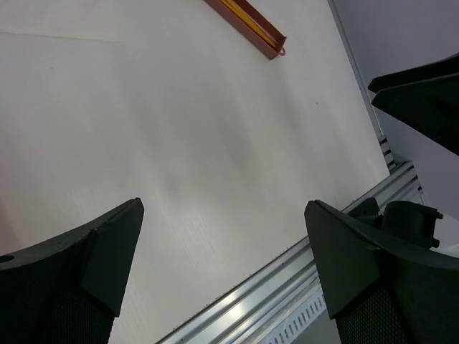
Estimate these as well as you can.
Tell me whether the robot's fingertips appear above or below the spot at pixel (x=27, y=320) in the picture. above
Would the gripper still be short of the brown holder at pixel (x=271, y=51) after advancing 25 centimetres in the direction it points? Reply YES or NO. YES
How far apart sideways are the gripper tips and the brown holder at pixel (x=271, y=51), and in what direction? right 8.2 centimetres
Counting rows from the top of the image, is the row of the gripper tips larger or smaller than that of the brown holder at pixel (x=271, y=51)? larger
